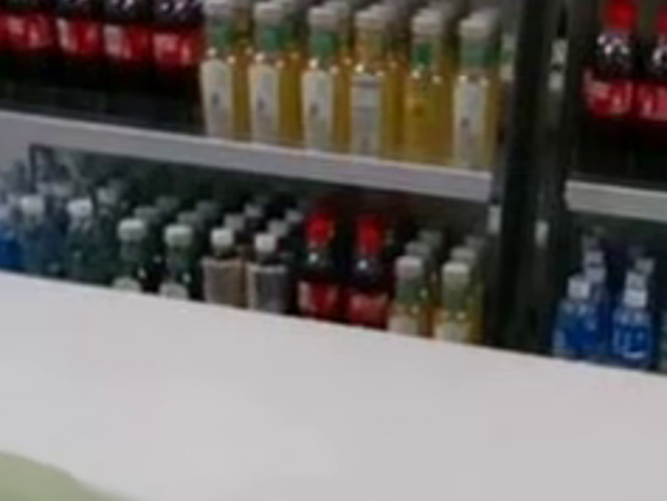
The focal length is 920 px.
Input: I want to know how far the surface at 558,412 is from the camera. Round it.
Output: ~0.5 m
Input: I need the actual distance from the surface at 558,412 to the surface at 446,136, not the on-screen one. Round it.
Output: ~0.8 m
Input: Compute the depth of the surface at 226,175 in camera coordinates. Round it.
Output: ~1.7 m
Input: Which one is more in the foreground, the surface at 561,296 or the surface at 510,398?
Output: the surface at 510,398
Input: Depth to the surface at 378,316, please. Round it.
Output: ~1.4 m
Input: Distance, the surface at 204,125 to the surface at 510,398? Round it.
Output: ~1.0 m
